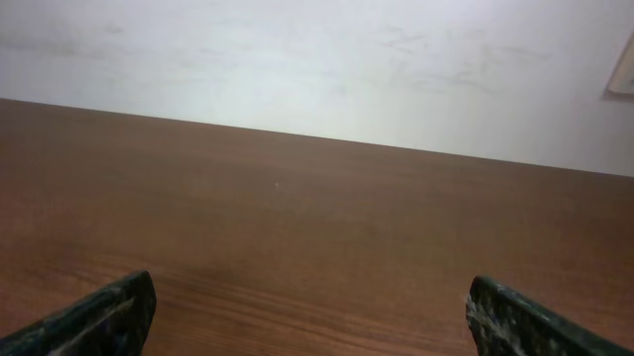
Operator: What depth does the camera see pixel x=22, y=233 at?
Robot: approx. 361 millimetres
Operator: Is pixel x=458, y=29 less than 840 millimetres away from where the picture was taken? (yes/no)
Robot: yes
Operator: Which one is deeper in the image, pixel x=24, y=301 or pixel x=336, y=49?
Robot: pixel x=336, y=49
Operator: camera to the pale wall near x=317, y=68 distance pls
Robot: approx. 579 millimetres
